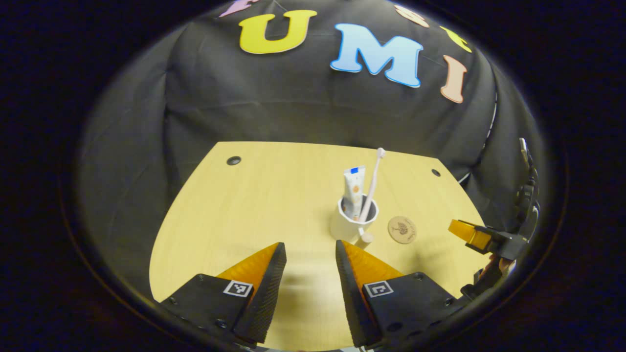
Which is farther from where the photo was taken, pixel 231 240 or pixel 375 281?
pixel 231 240

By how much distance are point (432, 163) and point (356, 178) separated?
74.0cm

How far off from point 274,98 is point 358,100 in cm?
38.3

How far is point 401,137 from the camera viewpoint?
687 millimetres

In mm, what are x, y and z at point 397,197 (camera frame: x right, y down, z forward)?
(269, 73, 440)

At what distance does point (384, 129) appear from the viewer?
671 millimetres

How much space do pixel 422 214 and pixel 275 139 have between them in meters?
0.718

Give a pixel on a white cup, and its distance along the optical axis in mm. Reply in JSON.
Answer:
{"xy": [348, 222], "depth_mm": 260}

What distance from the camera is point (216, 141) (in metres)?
0.719

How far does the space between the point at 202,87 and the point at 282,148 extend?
2.004 feet

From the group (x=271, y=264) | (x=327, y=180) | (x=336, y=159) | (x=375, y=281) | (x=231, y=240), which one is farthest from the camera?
(x=336, y=159)

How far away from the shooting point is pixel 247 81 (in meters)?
0.545

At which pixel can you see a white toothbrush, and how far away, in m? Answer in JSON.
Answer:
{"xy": [373, 183], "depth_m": 0.295}

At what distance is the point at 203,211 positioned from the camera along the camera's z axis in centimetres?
34.3

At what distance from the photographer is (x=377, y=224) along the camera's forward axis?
35.3 cm

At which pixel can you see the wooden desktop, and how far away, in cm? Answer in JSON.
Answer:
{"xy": [254, 205], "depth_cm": 37.9}

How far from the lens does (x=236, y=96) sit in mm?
583

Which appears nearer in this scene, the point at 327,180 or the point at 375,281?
the point at 375,281

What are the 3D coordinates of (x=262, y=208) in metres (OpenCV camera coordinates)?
(-0.129, 0.088, 0.372)

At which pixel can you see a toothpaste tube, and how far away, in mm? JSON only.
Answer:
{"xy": [354, 188], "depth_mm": 265}

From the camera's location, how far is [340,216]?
0.899 feet

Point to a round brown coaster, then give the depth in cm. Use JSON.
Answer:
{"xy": [402, 230], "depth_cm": 33.5}
